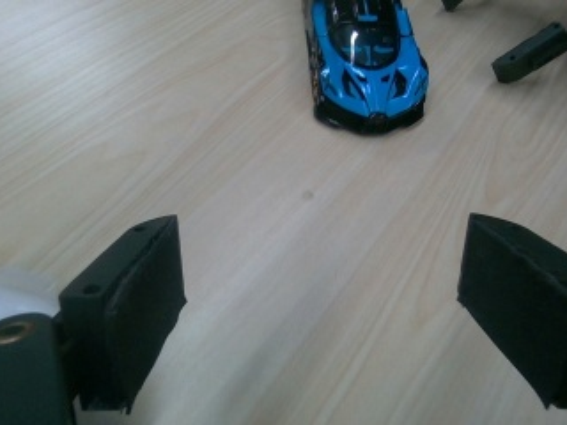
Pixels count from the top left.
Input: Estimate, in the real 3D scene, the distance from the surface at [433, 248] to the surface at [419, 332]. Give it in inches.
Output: 1.7
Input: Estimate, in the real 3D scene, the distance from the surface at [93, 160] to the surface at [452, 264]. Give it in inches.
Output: 7.7
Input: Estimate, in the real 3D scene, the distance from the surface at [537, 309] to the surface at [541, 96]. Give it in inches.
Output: 9.6
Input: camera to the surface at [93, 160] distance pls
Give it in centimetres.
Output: 20.9
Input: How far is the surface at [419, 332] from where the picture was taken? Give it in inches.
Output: 6.8
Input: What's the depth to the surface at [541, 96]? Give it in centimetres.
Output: 25.5
